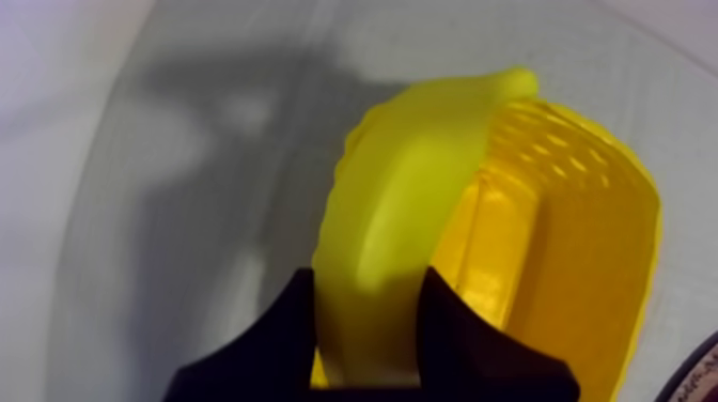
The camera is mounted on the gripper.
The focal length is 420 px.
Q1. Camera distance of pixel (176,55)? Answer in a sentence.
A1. The estimated depth of pixel (176,55) from the camera is 32.8 cm.

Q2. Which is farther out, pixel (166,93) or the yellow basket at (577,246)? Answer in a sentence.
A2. Comparing how far pixel (166,93) and the yellow basket at (577,246) are from the camera, the farther is pixel (166,93).

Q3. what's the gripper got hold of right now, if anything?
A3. it's holding a yellow, banana-shaped object.

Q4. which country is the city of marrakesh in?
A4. morocco

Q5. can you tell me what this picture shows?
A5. a dark gripper holds a yellow banana-like object over a yellow plastic basket on a pale grey surface, with a shadow off to the left.

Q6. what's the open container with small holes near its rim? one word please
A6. basket

